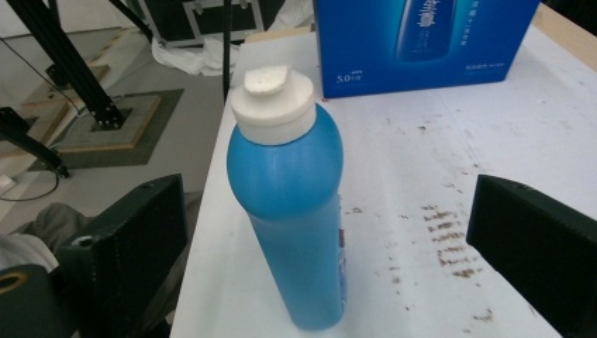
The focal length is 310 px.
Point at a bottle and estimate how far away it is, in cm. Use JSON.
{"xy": [285, 147], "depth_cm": 11.5}
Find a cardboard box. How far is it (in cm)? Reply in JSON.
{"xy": [400, 45], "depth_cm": 37.1}
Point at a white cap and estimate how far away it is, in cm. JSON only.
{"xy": [272, 102], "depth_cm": 10.4}
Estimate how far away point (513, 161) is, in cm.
31.6
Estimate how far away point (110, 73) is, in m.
2.039
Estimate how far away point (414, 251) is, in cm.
26.3
